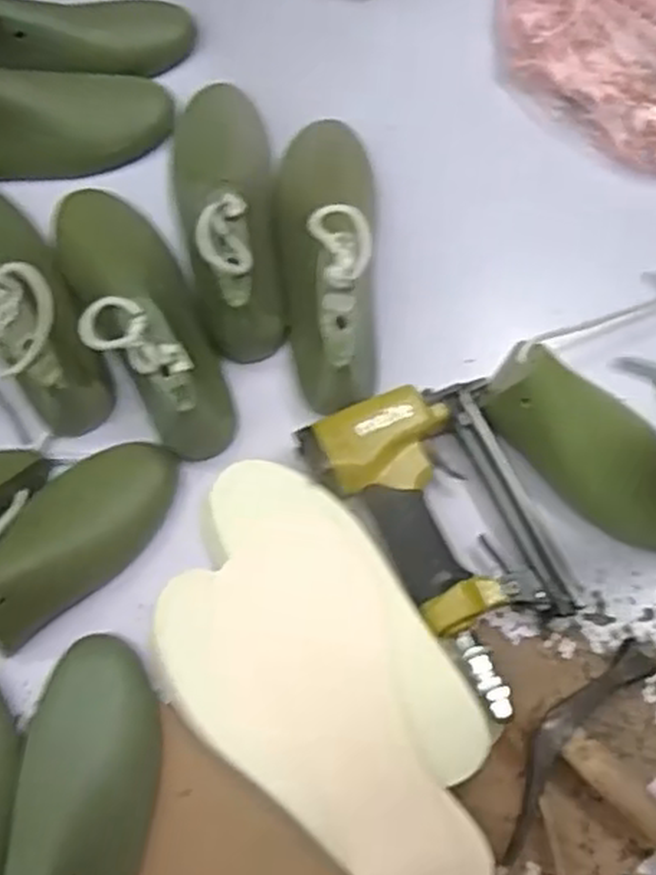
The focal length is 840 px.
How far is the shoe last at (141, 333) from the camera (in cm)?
61.4
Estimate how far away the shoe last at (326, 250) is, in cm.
62.7
